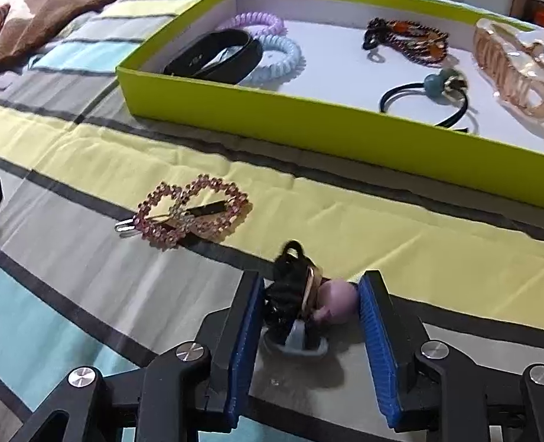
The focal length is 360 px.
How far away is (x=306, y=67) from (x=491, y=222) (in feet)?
0.482

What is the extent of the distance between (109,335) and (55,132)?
15.4 centimetres

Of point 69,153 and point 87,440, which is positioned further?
point 69,153

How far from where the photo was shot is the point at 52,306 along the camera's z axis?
0.451ft

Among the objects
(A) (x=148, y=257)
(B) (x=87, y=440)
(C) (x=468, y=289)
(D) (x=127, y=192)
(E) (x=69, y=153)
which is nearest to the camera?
(B) (x=87, y=440)

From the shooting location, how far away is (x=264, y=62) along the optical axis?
0.732ft

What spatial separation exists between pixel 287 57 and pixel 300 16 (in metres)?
0.078

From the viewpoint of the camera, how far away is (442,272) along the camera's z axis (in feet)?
0.428

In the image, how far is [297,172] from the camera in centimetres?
16.8

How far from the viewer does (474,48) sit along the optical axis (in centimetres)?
20.3

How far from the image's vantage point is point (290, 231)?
15.0cm

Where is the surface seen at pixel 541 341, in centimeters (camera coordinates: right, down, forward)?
(10.2, 5.0, 10.7)

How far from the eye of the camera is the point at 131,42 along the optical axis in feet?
0.899

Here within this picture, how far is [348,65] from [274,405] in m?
0.197

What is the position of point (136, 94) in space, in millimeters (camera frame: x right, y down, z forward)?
(-79, -71, 189)

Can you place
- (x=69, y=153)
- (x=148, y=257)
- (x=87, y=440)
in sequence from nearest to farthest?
(x=87, y=440)
(x=148, y=257)
(x=69, y=153)

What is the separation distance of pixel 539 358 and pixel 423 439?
0.181ft

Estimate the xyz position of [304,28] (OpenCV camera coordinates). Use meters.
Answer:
(0.023, -0.147, 0.251)

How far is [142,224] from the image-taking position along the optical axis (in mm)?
154

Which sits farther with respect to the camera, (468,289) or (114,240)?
(114,240)

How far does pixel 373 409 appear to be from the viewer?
10.6cm

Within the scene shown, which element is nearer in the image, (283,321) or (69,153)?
(283,321)

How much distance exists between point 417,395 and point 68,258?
0.152 metres
